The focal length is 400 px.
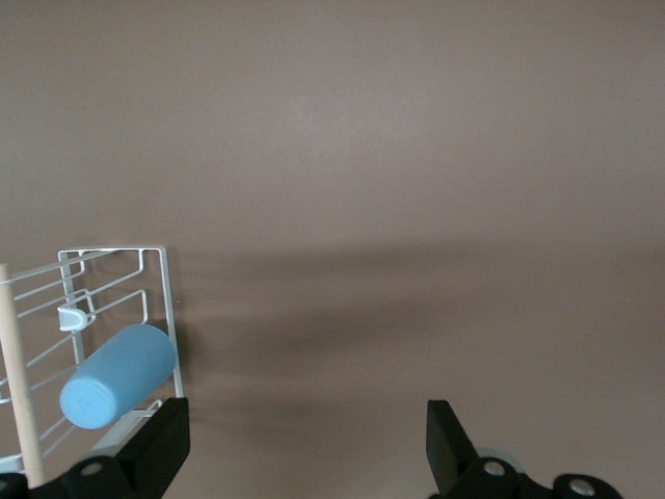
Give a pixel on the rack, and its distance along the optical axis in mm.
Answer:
(157, 301), 512 mm

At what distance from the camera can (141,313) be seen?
0.517m

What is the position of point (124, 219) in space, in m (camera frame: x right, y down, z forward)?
(-0.259, -0.042, 0.490)

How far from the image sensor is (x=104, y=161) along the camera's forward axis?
1.561 ft

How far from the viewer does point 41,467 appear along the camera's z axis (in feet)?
1.242

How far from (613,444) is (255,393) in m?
0.472

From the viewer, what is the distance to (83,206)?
49.0 cm

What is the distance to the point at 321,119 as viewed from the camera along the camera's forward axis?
1.484 ft

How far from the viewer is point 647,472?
524 mm

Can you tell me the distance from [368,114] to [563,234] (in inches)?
10.41

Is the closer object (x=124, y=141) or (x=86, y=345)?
(x=124, y=141)

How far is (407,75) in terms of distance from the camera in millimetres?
437

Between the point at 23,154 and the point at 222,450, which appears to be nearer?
the point at 23,154

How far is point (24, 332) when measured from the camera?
0.532 metres

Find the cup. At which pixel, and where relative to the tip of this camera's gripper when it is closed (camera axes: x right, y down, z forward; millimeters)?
[117,374], offset (-208, 59, 237)

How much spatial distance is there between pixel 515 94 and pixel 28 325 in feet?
2.192

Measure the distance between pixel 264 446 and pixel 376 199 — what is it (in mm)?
367

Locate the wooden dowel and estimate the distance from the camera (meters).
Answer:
[21, 394], 0.359 meters

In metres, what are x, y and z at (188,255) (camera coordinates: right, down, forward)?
(-0.182, 0.002, 0.496)

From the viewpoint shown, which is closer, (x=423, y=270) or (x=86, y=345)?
(x=423, y=270)
